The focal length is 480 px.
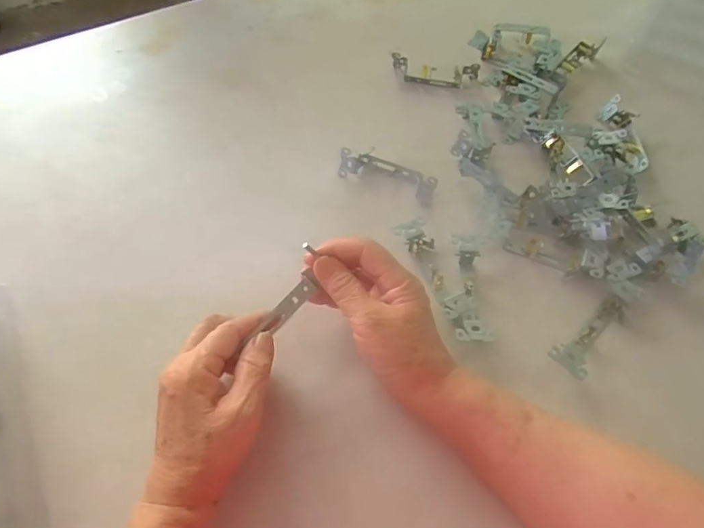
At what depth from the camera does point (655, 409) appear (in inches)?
14.88

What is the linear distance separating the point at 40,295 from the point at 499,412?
41.1cm

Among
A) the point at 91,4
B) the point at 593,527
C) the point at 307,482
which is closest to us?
the point at 593,527

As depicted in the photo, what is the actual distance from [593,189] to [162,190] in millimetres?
431

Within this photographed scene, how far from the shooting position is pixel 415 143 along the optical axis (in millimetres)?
530

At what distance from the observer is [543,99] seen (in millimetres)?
549

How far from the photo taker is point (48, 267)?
18.05 inches

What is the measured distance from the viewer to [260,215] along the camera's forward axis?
0.493m

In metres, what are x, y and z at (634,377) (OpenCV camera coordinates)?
(0.232, 0.094, 0.389)

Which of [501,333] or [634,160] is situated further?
[634,160]

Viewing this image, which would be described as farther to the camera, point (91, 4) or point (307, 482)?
point (91, 4)

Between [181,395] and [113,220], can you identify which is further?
[113,220]

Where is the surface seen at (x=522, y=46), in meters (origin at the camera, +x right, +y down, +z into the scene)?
(0.219, -0.280, 0.606)

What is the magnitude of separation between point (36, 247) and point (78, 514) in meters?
0.251

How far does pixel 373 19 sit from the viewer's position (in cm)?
65.4

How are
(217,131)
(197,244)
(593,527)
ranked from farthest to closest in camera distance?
1. (217,131)
2. (197,244)
3. (593,527)

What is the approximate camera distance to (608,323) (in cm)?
41.5

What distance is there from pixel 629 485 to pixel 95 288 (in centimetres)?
45.2

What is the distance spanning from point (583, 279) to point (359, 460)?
0.256 m

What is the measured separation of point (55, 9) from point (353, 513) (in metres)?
2.599

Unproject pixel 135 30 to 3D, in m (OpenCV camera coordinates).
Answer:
(-0.302, -0.326, 0.668)

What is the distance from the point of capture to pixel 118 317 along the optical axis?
436 millimetres

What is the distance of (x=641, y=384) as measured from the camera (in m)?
0.386
